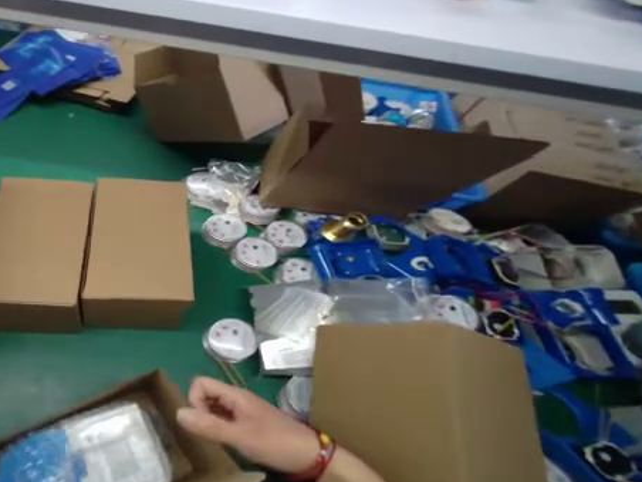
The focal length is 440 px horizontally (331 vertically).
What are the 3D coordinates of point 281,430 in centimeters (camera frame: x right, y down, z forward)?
(-3.2, 18.6, 35.7)

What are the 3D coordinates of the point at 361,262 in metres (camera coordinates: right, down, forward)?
(0.051, 0.040, 0.717)

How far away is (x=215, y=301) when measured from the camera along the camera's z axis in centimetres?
65.0

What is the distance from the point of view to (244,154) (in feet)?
2.911

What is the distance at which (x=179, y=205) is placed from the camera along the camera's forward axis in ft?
1.791

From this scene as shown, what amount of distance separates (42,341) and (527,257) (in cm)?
71.8

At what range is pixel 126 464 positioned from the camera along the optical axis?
0.381 m

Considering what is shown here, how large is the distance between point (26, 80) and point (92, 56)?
0.152 metres

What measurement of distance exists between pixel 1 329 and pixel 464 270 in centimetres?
68.7

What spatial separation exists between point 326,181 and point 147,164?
0.310 meters

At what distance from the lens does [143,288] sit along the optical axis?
0.460 meters

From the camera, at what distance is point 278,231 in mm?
740

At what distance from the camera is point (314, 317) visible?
0.599 m

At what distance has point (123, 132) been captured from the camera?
784mm

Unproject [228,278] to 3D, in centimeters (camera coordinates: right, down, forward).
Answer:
(-13.5, 7.8, 67.7)

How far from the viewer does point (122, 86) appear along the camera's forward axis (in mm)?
798
